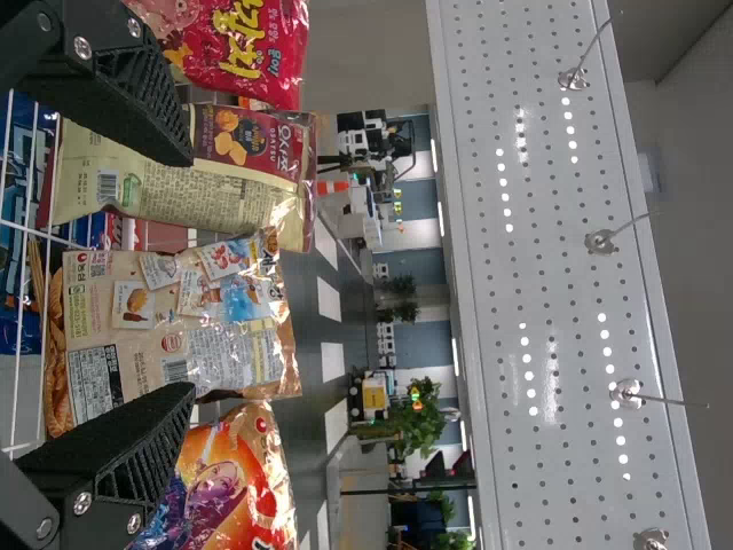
[request] How far away from the viewer does the spot at (91,313) sit? (in centimetres)
[reply] 36.1
[request] Say the depth of the spot at (479,374). (in centimetres)
[reply] 42.3
[request] Quick check: how far is the perforated grey panel seen at (550,275) from the spot at (206,132)? (in centimetres)
[reply] 35.0
[request] Point to a beige bag, then give the depth in centimetres.
[reply] (173,327), 37.9 cm
